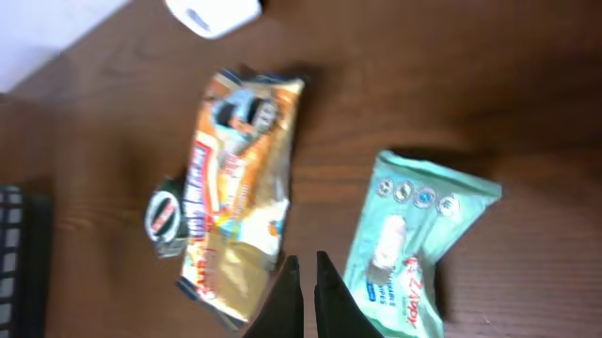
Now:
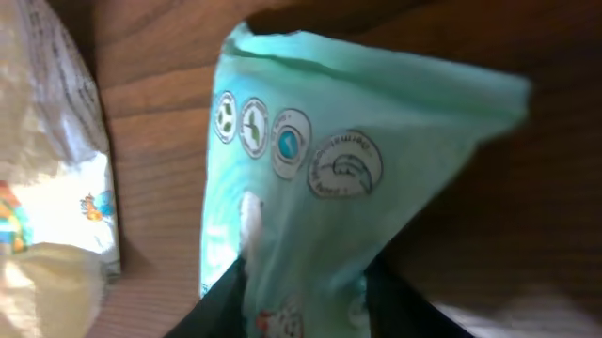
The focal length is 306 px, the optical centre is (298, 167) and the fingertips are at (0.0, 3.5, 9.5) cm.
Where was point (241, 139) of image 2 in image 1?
[393, 195]
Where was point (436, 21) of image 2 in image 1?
[476, 166]
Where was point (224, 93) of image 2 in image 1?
[386, 177]
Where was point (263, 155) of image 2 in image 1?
[408, 201]
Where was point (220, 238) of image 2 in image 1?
[371, 238]
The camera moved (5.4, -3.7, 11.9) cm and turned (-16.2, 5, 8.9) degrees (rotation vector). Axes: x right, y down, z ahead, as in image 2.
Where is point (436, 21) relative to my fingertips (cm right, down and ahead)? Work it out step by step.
In image 1: (476, 166)
Lens distortion: small
Corrected for the turn = (476, 166) rotated by (16.2, -5, -8.9) degrees = (441, 53)
Disparity in y = 53 - 21 = 32 px
Pixels from centre = 53 - 167 = -114 px
Depth = (focal length * move down - pixels from centre * move ahead) / disparity = (306 * (-3.7) - (-114) * 11.9) / 32 = (-1132.2 - (-1356.6)) / 32 = 224.4 / 32 = 7.0 cm
Right of the camera = (x - centre x) * depth / focal length = (436 - 298) * 7.0 / 306 = 3.2 cm
Down from the camera = (y - centre y) * depth / focal length = (21 - 167) * 7.0 / 306 = -3.3 cm
From the fingertips = (right, down, depth) - fingertips = (3.2, -3.3, 7.0) - (0.0, 3.5, 9.5) = (3.2, -6.8, -2.5) cm
Would closing now pinch that exact spot? no
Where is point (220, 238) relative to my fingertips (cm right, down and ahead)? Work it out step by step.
In image 1: (371, 238)
Lens distortion: small
Corrected for the turn = (371, 238) rotated by (16.2, -5, -8.9) degrees = (345, 140)
Disparity in x = 345 - 220 = 125 px
Pixels from centre = 345 - 298 = 47 px
Depth = (focal length * move right - pixels from centre * move ahead) / disparity = (306 * 5.4 - 47 * 11.9) / 125 = (1652.4 - 559.3) / 125 = 1093.1 / 125 = 8.7 cm
Right of the camera = (x - centre x) * depth / focal length = (220 - 298) * 8.7 / 306 = -2.2 cm
Down from the camera = (y - centre y) * depth / focal length = (238 - 167) * 8.7 / 306 = 2.0 cm
From the fingertips = (right, down, depth) - fingertips = (-2.2, 2.0, 8.7) - (0.0, 3.5, 9.5) = (-2.2, -1.5, -0.8) cm
Would closing now pinch that exact spot? maybe
